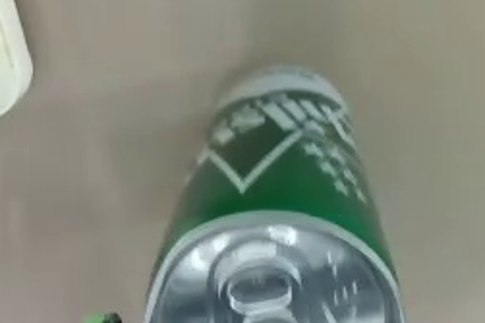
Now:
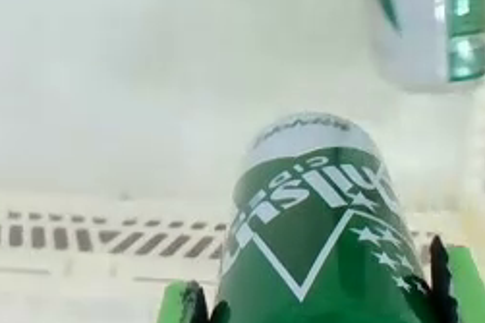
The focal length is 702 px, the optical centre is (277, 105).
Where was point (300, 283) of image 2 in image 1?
moved
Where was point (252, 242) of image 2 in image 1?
moved
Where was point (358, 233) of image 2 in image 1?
moved
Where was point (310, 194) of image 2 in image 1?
moved
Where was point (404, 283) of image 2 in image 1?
on the gripper
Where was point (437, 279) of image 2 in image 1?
on the gripper
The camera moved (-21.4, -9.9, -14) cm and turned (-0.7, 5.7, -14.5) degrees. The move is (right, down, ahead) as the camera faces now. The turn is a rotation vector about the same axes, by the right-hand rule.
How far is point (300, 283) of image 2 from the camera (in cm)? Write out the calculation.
Match in image 1: it moved, so can't triangulate
Depth: about 12.6 cm
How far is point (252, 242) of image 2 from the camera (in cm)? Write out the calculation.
Match in image 1: it moved, so can't triangulate
Depth: about 14.9 cm
